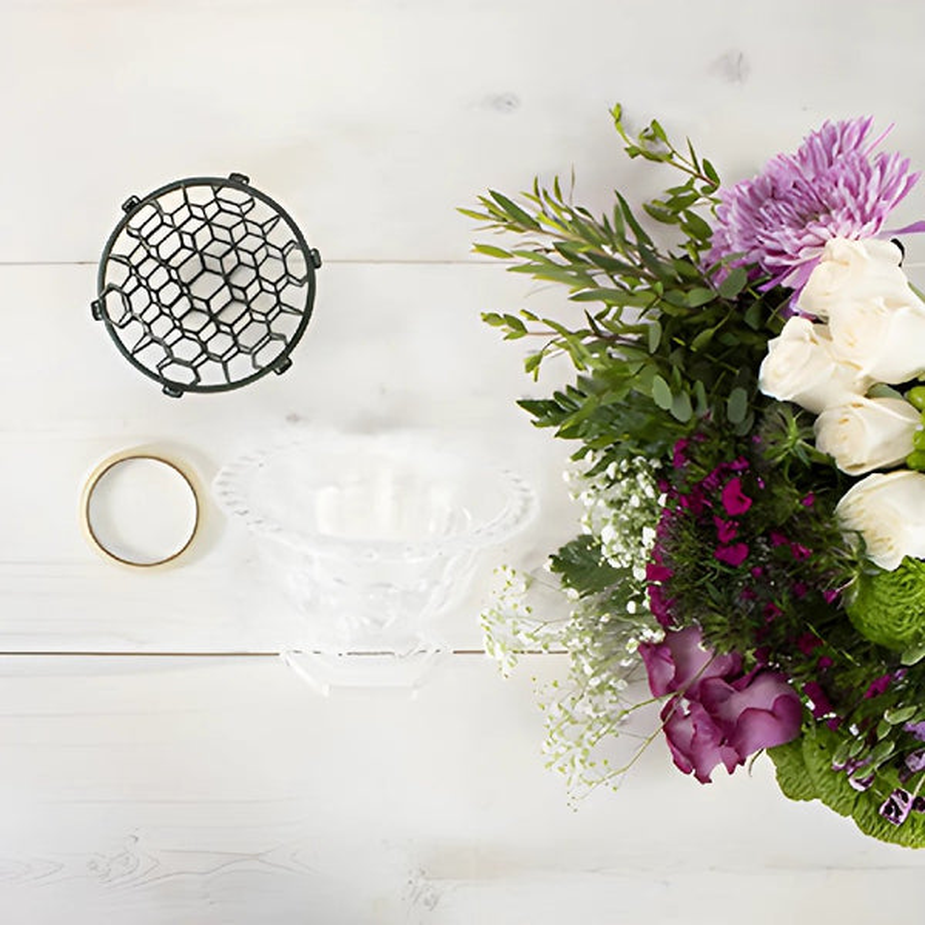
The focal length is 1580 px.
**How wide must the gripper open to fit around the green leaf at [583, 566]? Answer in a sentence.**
It's about 4.6 centimeters across.

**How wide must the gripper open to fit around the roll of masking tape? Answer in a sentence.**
It's about 8.6 centimeters across.

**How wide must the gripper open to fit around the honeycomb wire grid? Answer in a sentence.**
It's about 15.0 centimeters across.

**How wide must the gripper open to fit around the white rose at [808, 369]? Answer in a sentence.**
It's about 6.0 centimeters across.

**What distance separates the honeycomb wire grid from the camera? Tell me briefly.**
Depth: 112.1 centimeters.

